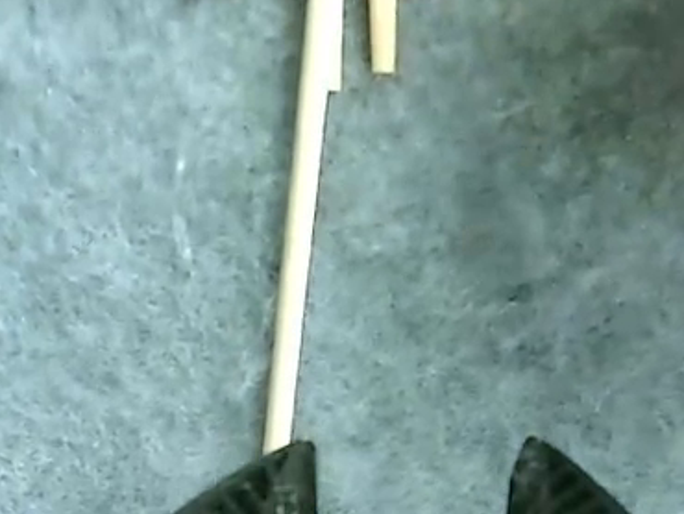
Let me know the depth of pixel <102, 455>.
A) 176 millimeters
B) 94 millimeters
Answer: A) 176 millimeters
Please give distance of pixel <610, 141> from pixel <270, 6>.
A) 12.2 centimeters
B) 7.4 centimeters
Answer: B) 7.4 centimeters
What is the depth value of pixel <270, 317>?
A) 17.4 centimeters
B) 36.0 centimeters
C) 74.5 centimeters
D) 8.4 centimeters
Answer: A) 17.4 centimeters
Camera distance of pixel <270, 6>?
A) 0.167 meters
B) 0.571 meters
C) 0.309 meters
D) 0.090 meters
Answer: A) 0.167 meters
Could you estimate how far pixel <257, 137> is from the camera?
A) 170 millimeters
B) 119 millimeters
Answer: A) 170 millimeters
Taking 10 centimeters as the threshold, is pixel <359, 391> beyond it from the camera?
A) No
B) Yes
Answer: B) Yes
